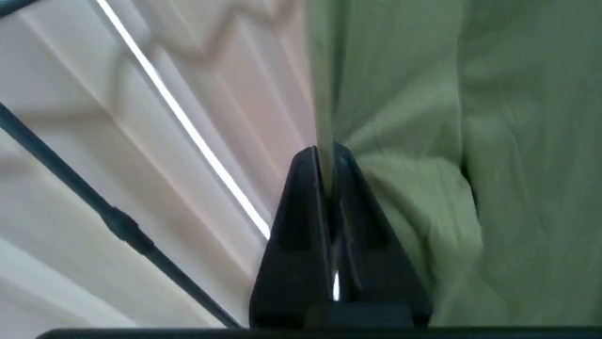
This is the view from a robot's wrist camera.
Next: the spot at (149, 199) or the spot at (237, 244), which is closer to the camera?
the spot at (149, 199)
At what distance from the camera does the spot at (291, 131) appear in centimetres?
74.3cm
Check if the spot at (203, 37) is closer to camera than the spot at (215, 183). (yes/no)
yes
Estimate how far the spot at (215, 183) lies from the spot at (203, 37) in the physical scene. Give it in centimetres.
31.6cm
